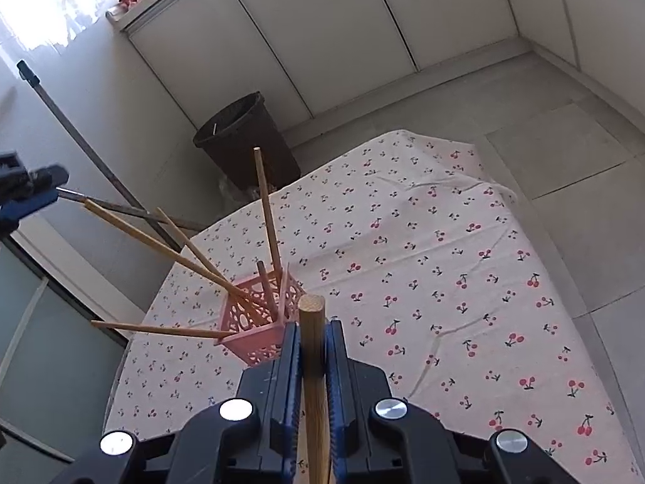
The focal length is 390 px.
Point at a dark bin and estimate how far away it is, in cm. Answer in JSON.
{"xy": [245, 125], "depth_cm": 105.2}
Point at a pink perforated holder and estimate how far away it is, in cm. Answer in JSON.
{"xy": [259, 342], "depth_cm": 34.1}
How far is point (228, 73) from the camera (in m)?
1.20
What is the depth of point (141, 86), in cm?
110.9
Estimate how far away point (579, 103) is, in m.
0.82
